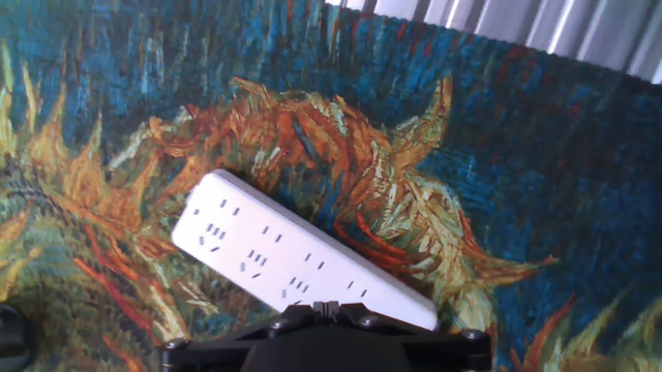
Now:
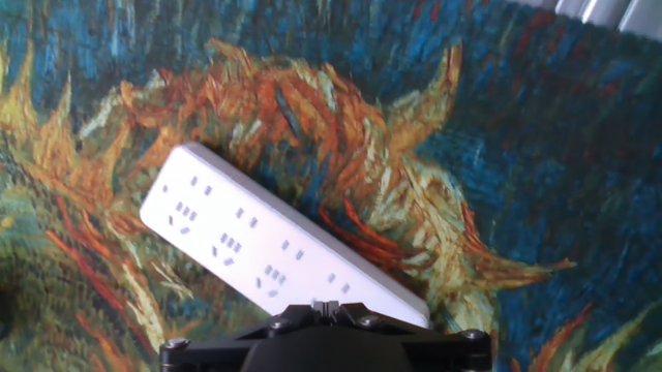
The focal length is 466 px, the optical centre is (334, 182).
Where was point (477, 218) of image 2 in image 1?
[473, 224]
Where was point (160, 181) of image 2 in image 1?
[191, 205]
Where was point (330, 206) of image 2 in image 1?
[344, 220]
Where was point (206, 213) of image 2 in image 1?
[234, 232]
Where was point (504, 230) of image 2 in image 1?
[496, 233]
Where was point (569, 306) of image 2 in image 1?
[556, 296]
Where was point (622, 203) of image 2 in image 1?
[593, 203]
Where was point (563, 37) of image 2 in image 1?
[534, 67]
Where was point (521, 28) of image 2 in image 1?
[501, 62]
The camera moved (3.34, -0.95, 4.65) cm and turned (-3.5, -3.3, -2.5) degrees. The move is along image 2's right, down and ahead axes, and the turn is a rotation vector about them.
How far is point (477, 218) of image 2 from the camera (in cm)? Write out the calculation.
In image 1: (473, 224)
Lens distortion: small
Corrected for the turn = (473, 224) rotated by (3.5, 3.3, 2.5) degrees = (501, 203)
Disparity in x = 501 - 477 = 24 px
Pixels from centre = 501 - 334 = 167 px
Depth = (focal length * move right - pixels from centre * move ahead) / disparity = (466 * 3.34 - 167 * 4.65) / 24 = (1556.44 - 776.55) / 24 = 779.89 / 24 = 32.5 cm
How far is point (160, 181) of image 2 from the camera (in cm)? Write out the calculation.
In image 1: (191, 205)
Lens distortion: small
Corrected for the turn = (191, 205) rotated by (3.5, 3.3, 2.5) degrees = (220, 171)
Disparity in x = 220 - 160 = 60 px
Pixels from centre = 220 - 334 = -114 px
Depth = (focal length * move right - pixels from centre * move ahead) / disparity = (466 * 3.34 - (-114) * 4.65) / 60 = (1556.44 - (-530.1)) / 60 = 2086.54 / 60 = 34.8 cm
